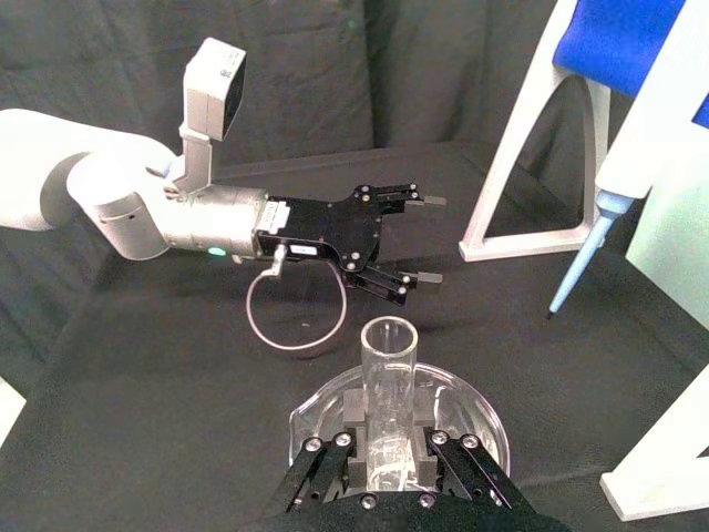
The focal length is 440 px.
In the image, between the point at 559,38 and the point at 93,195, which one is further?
the point at 559,38

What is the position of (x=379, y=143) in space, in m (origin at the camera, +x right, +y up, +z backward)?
(0.046, 0.221, -0.780)

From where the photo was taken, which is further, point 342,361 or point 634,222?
point 634,222

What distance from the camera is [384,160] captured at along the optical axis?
0.733m

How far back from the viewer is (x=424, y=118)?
0.757 m

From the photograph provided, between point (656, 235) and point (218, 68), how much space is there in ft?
2.651

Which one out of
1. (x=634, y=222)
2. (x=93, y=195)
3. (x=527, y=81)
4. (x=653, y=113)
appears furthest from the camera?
(x=634, y=222)

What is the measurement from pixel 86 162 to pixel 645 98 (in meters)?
0.390

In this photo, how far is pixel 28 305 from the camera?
0.947m

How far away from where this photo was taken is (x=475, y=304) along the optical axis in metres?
0.443

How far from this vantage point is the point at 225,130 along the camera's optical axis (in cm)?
26.5

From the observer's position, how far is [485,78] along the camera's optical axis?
2.352 ft

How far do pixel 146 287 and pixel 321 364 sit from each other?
9.33 inches

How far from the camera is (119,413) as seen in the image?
35.6cm

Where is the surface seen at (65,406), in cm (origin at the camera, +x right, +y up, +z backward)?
(-24.2, -11.7, -36.4)

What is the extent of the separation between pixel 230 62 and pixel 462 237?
1.188 ft

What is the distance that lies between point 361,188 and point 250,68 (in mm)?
422

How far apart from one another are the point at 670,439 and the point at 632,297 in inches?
8.84

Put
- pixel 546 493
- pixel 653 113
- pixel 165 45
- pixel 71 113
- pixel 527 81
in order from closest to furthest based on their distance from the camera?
pixel 653 113, pixel 546 493, pixel 527 81, pixel 165 45, pixel 71 113

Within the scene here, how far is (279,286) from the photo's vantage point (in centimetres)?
47.5

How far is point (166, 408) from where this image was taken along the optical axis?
358 mm

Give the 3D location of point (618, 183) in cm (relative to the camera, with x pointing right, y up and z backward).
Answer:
(16.0, 5.0, -26.1)

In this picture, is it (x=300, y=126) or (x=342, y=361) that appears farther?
(x=300, y=126)
